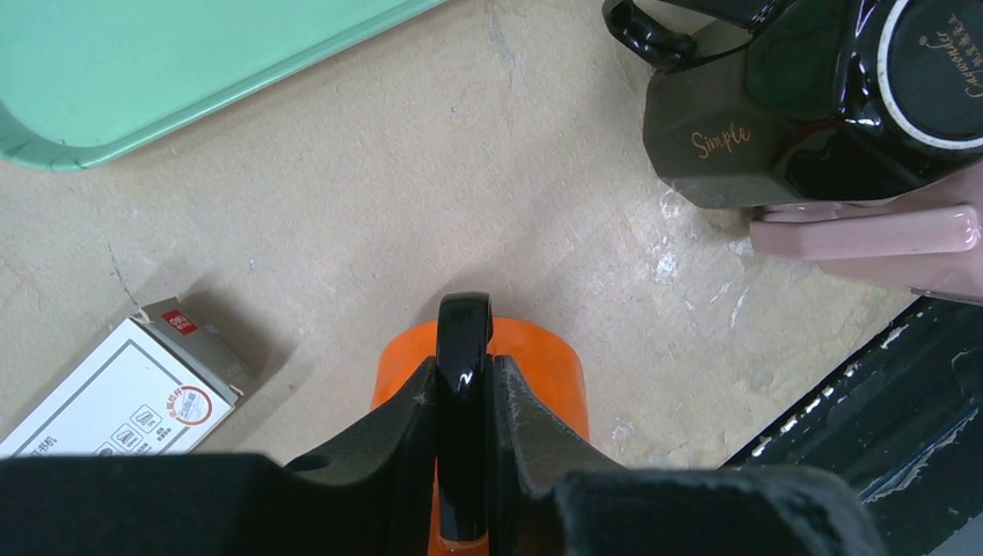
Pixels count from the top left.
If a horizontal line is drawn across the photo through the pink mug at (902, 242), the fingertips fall below it.
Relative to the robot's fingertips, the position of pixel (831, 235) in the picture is higher.
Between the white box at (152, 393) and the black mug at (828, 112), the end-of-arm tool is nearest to the black mug.
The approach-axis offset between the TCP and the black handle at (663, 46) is 12.6 cm.
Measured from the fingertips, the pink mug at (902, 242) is 15.1 cm away.
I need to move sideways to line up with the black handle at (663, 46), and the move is 7.5 cm right.
